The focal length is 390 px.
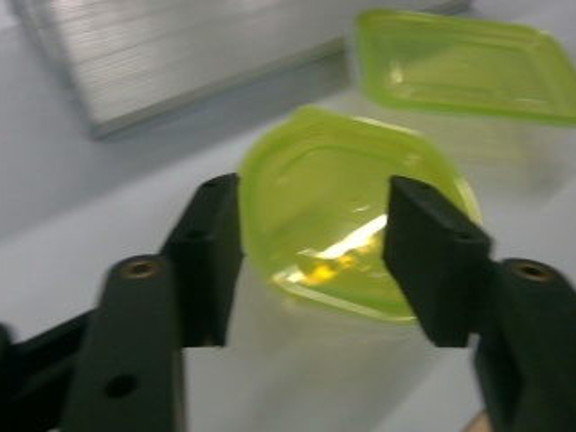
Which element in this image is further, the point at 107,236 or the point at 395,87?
the point at 395,87

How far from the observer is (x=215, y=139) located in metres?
0.26

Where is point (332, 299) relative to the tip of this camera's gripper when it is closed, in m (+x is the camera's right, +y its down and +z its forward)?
(0.008, 0.033, 0.051)

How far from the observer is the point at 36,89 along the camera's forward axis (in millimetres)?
268

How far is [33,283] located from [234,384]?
112 millimetres

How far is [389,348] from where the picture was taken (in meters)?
0.19

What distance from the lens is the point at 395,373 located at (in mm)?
185

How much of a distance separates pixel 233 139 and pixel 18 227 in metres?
0.13

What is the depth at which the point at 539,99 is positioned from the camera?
251 millimetres

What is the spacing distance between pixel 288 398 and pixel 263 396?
1.1 centimetres

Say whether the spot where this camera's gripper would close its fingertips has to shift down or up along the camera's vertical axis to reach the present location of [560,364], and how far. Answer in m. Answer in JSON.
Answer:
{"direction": "down", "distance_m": 0.018}

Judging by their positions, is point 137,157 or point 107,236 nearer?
point 107,236

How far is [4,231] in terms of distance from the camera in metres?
0.21

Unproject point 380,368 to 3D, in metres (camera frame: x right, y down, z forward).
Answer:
(0.044, 0.072, 0.185)

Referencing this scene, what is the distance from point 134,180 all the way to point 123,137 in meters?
0.04

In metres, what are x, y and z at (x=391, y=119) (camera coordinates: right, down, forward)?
(0.076, -0.071, 0.286)

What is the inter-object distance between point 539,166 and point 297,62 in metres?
0.19

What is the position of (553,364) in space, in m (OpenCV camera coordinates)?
(0.036, 0.020, 0.053)

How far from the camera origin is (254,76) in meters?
0.28

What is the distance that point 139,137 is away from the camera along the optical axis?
25.3 cm

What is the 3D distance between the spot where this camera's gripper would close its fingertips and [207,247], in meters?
0.04

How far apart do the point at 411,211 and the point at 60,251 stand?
0.18 m

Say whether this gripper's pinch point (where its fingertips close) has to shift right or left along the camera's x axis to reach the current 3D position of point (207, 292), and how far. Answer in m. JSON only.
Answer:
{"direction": "left", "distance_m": 0.027}

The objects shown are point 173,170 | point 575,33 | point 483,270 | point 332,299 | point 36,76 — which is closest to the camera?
point 483,270

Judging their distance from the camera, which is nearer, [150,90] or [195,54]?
[150,90]

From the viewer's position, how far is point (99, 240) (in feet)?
0.69

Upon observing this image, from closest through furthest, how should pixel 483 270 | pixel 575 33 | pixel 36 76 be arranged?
pixel 483 270 < pixel 36 76 < pixel 575 33
